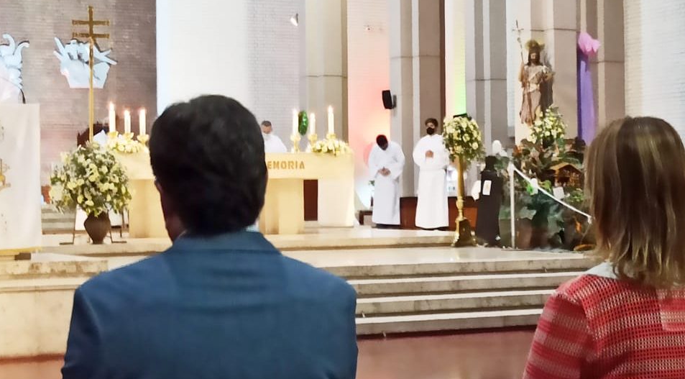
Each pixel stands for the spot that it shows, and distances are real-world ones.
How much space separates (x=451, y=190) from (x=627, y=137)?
50.3ft

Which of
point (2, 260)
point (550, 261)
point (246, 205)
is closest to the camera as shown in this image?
point (246, 205)

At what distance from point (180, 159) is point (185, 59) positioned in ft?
56.3

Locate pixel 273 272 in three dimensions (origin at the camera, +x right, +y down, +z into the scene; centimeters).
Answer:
(-11, 13, 155)

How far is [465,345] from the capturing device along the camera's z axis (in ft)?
23.8

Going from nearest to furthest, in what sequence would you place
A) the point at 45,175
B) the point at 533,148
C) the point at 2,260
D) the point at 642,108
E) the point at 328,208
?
1. the point at 2,260
2. the point at 533,148
3. the point at 328,208
4. the point at 642,108
5. the point at 45,175

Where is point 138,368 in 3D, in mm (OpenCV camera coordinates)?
(-293, 257, 1457)

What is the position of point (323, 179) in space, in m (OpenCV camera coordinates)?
(-0.24, -0.13, 12.88)

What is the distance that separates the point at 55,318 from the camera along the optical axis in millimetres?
6846

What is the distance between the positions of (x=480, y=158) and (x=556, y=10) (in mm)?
2586

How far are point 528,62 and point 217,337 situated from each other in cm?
1131

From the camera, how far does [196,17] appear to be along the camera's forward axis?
60.7 ft

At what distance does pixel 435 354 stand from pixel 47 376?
252 cm

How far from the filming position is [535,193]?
1030 centimetres

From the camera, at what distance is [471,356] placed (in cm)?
678

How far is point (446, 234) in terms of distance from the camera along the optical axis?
11.3 m

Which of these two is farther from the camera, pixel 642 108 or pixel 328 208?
pixel 642 108

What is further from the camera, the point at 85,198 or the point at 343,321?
the point at 85,198

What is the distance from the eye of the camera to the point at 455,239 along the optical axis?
1104 centimetres

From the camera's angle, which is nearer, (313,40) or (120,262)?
(120,262)

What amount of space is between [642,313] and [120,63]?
19167 mm

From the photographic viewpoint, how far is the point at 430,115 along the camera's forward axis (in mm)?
16892

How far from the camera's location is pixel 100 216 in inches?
392
